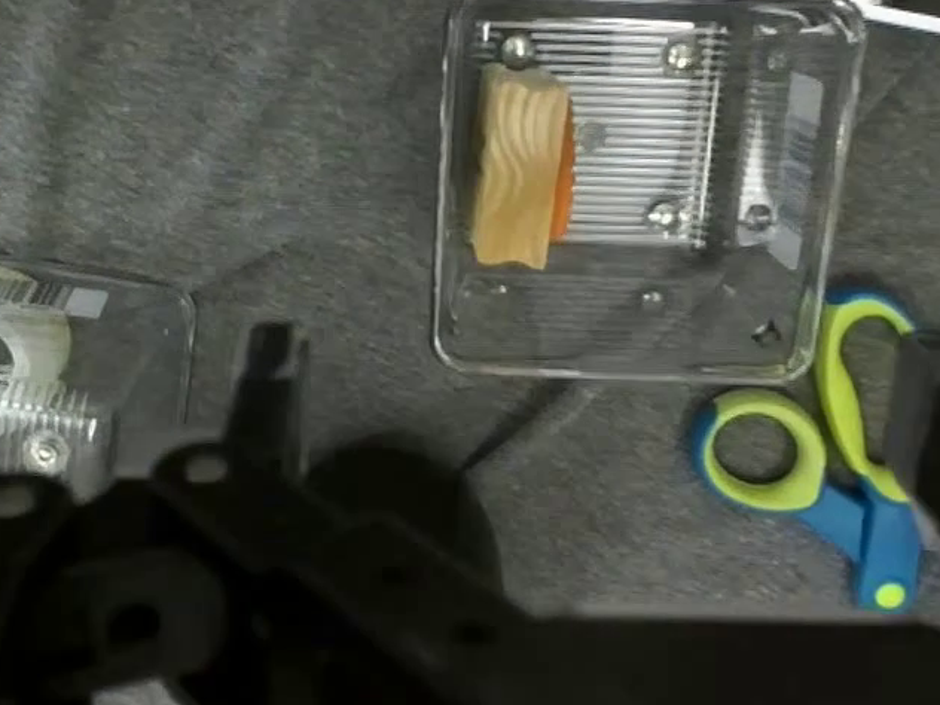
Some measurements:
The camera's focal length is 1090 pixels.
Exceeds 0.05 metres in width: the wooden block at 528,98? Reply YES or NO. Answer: NO.
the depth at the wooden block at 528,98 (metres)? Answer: Estimated at 0.294 metres.
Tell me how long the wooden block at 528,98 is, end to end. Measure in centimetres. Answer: Best guess, 5.3 centimetres.
